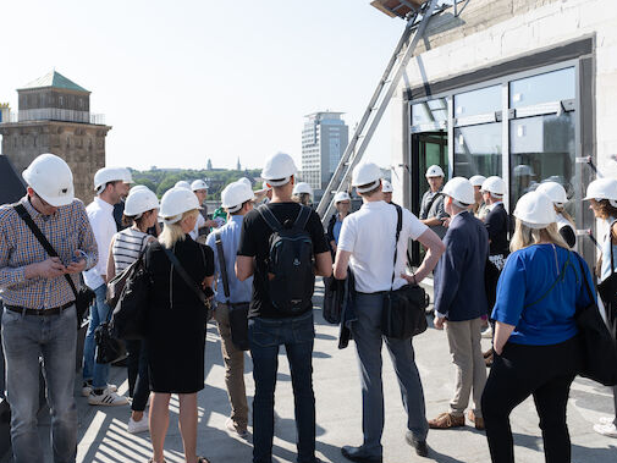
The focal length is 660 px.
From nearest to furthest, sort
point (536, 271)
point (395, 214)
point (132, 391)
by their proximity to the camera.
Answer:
point (536, 271)
point (395, 214)
point (132, 391)

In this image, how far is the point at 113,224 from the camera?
584cm

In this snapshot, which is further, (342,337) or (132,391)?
(132,391)

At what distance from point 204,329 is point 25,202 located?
4.32 ft

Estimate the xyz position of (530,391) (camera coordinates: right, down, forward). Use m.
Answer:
(1.21, 0.87, 3.57)

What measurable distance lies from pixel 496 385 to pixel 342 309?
1164 millimetres

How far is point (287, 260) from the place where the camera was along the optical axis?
151 inches

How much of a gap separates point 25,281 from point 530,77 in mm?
7095

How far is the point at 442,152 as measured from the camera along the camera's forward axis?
1137 cm

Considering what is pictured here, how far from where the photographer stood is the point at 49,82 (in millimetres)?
77039

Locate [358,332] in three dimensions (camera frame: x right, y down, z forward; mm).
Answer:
(337, 681, 4406)

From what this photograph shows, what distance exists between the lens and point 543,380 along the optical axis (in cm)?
352

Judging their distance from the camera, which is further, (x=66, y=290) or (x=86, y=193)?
(x=86, y=193)

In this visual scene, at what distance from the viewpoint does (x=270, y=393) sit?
161 inches

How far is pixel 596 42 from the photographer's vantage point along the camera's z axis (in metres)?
7.30

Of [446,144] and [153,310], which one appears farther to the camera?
[446,144]

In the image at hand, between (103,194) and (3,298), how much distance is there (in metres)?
2.27

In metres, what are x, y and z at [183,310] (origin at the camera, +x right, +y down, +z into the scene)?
(-0.76, 0.48, 3.98)

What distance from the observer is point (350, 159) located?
12935 millimetres

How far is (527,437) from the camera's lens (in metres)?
4.83

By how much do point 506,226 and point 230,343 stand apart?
9.32ft

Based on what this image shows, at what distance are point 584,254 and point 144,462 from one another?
5.45 m

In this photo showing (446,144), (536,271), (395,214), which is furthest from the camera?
(446,144)
